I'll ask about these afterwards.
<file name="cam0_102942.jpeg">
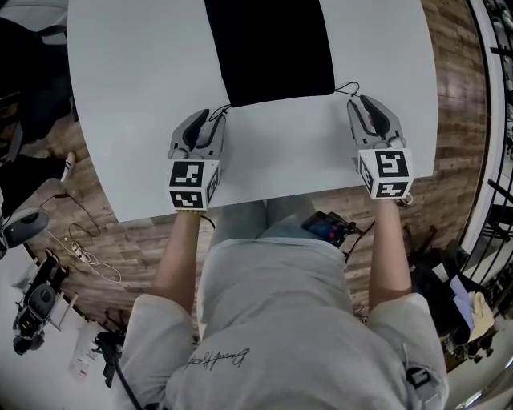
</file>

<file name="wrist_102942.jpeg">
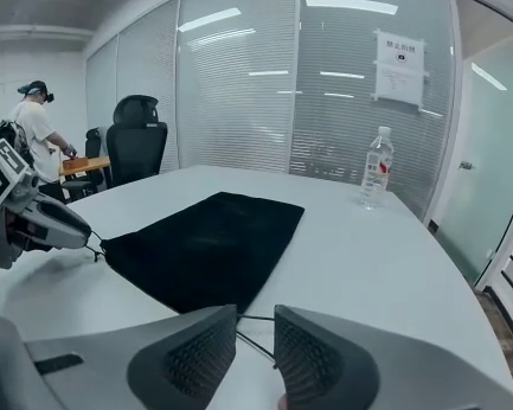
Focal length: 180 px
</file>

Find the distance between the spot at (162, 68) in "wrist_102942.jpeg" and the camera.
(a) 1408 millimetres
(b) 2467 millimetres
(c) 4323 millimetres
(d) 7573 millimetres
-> (a)
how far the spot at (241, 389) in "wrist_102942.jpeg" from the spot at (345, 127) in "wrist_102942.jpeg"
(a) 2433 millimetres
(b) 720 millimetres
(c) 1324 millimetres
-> (c)
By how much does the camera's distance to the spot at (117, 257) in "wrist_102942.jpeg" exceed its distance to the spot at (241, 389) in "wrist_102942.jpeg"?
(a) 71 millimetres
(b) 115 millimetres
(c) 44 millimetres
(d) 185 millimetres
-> (b)
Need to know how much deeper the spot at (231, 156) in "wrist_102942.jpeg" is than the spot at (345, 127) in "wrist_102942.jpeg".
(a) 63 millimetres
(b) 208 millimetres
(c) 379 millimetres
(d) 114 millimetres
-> (c)
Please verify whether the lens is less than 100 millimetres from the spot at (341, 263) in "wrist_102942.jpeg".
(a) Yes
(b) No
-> (b)
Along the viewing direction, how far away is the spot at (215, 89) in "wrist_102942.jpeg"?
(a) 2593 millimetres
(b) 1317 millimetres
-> (b)
